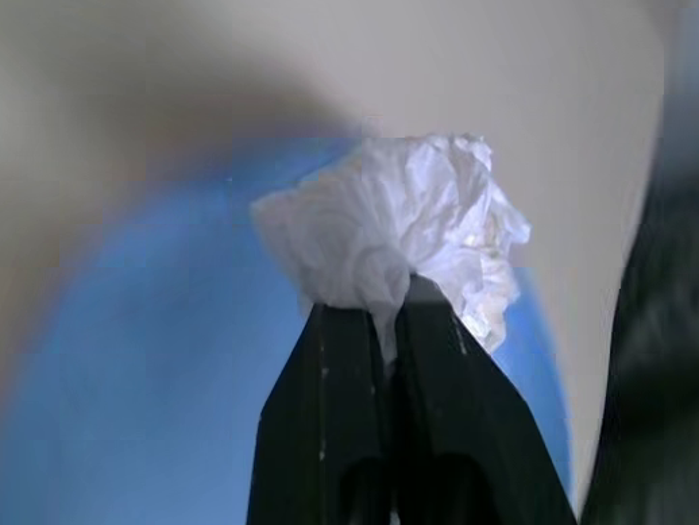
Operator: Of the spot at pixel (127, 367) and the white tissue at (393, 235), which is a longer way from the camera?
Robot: It would be the spot at pixel (127, 367).
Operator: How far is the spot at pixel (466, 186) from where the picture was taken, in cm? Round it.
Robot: Roughly 11 cm from the viewpoint.
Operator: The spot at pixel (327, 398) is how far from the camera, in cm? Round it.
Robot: Roughly 6 cm from the viewpoint.
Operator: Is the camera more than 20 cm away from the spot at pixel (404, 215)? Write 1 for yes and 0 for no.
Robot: 0
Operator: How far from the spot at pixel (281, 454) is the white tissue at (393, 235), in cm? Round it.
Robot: It comes to 4 cm.
